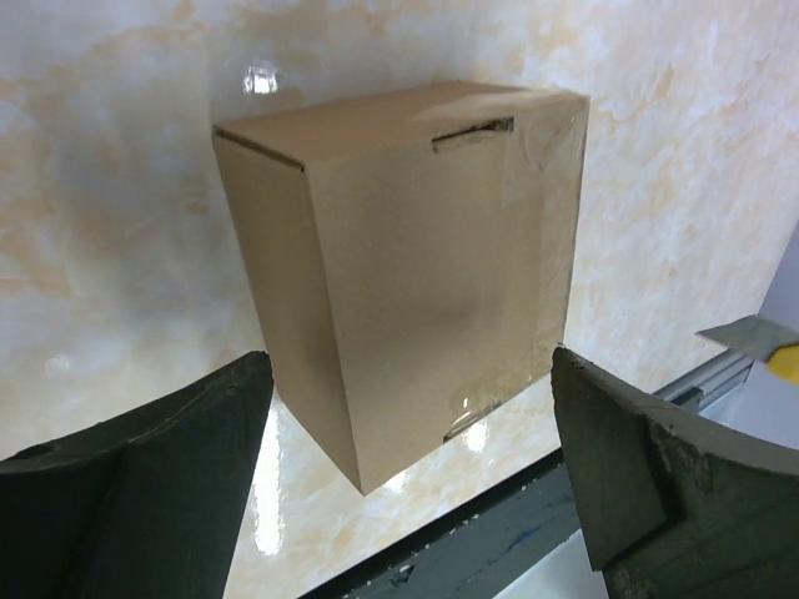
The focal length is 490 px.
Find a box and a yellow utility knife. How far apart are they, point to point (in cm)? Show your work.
Box: at (406, 219), depth ~ 12.6 cm
Yellow utility knife: at (755, 337), depth ~ 14.5 cm
Difference in the image plane ~ 11.0 cm
Depth difference = 14.5 - 12.6 = 1.9 cm
Straight-line distance = sqrt(difference in the image plane**2 + depth difference**2) = sqrt(11.0**2 + 1.9**2) = 11.2 cm
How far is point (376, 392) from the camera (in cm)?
14.3
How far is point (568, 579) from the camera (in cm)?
54.0
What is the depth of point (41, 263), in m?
0.132
